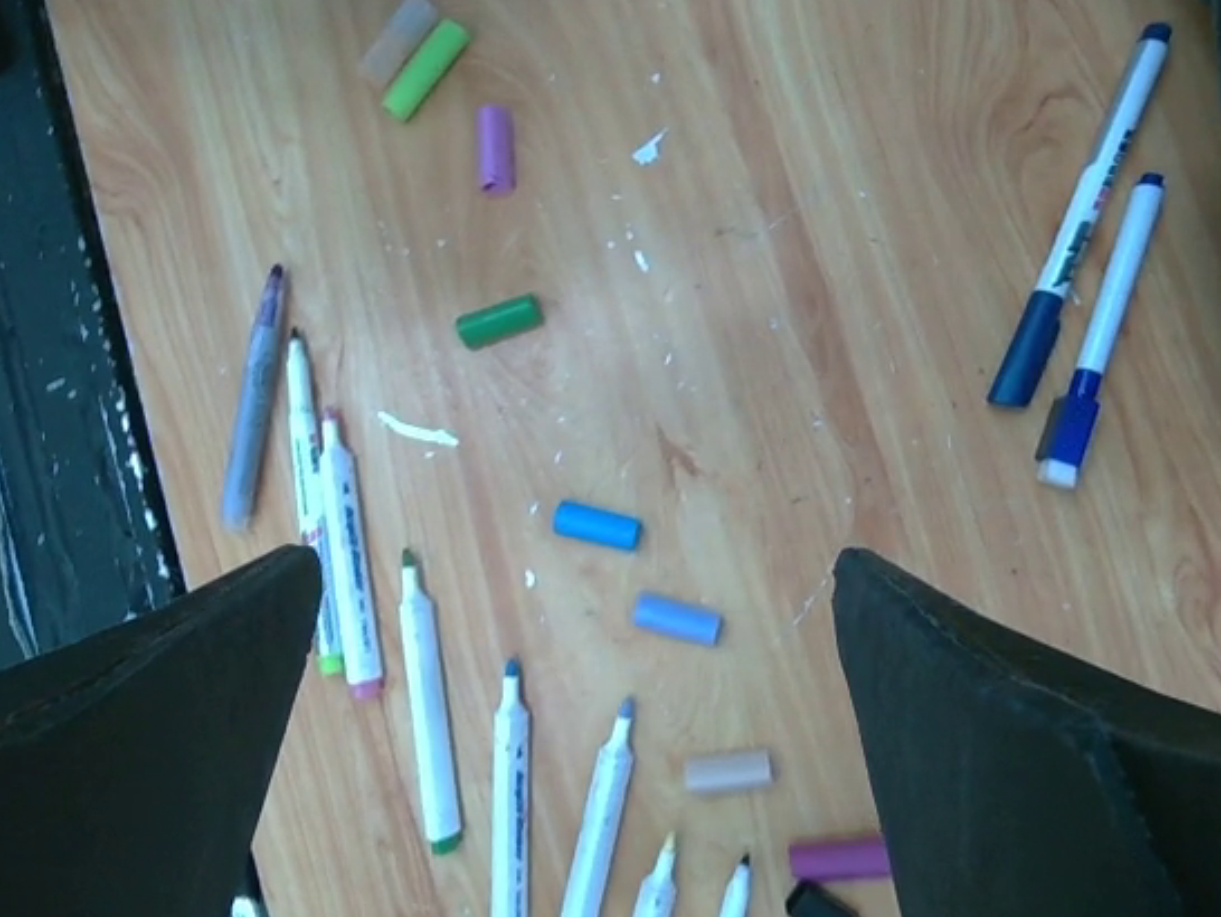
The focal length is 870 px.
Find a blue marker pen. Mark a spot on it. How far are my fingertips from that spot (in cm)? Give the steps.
Where the fingertips would meet: at (573, 574), depth ≈ 14.9 cm
Blue marker pen: at (1076, 410), depth ≈ 29.0 cm
Forward = object depth - fingertip depth = 29.0 - 14.9 = 14.1 cm
Right of the fingertips ≈ 16.2 cm
Down from the fingertips ≈ -3.6 cm
Distance = sqrt(forward^2 + right^2 + down^2) = sqrt(14.1^2 + 16.2^2 + (-3.6)^2) = 21.8 cm
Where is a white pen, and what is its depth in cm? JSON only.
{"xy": [589, 868], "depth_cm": 30.9}
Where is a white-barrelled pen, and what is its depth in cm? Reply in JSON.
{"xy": [654, 906], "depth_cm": 30.5}
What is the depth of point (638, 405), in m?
0.324
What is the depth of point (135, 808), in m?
0.094
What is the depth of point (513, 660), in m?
0.322
